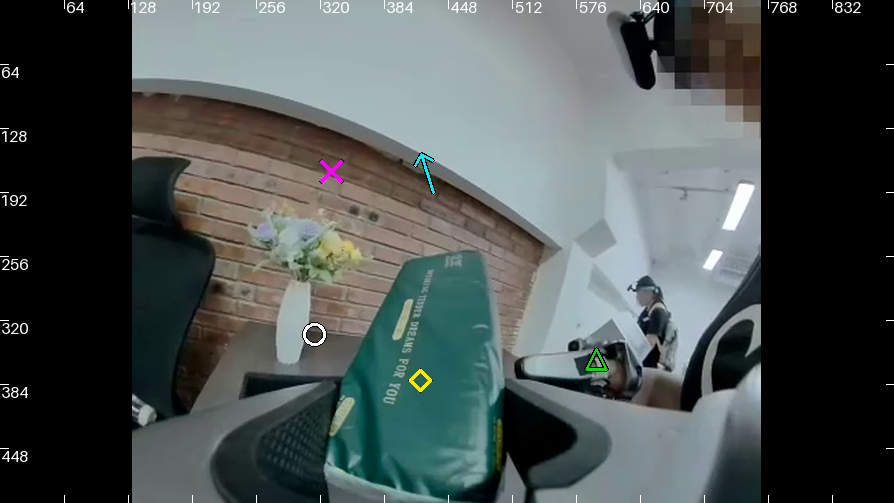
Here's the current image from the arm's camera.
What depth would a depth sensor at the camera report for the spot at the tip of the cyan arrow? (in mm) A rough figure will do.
It's about 647mm away.
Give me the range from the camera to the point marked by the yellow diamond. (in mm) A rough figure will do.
I'd estimate 60mm.
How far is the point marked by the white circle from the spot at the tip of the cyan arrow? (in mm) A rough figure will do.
Around 691mm, point to point.
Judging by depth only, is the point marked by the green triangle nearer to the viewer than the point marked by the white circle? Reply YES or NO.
YES
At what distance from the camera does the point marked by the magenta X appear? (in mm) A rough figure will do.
That's 606mm.
